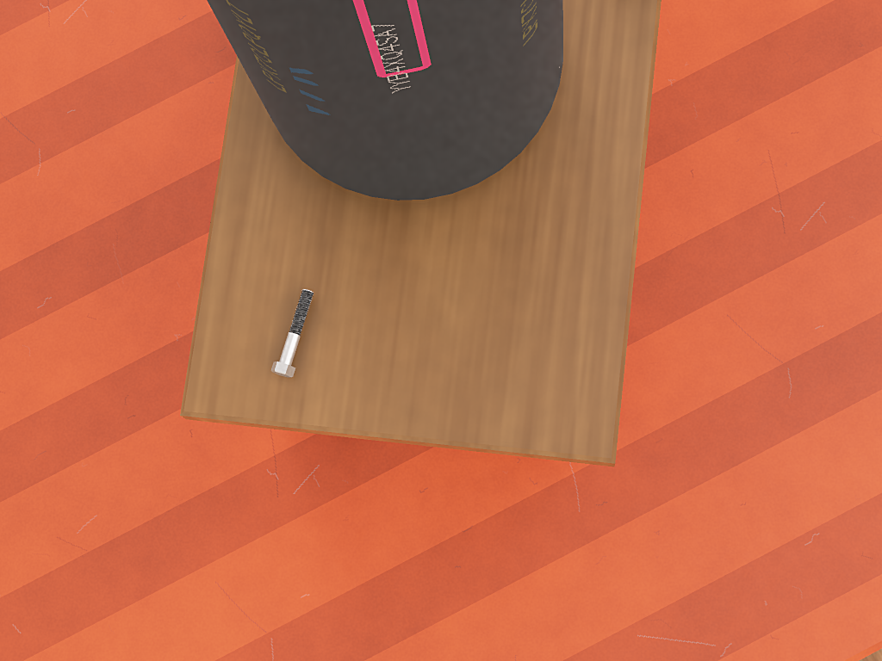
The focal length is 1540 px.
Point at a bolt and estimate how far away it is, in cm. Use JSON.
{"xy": [293, 336], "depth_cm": 35.6}
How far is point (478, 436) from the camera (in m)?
0.35
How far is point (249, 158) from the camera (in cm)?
37.0
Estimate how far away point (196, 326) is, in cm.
36.2
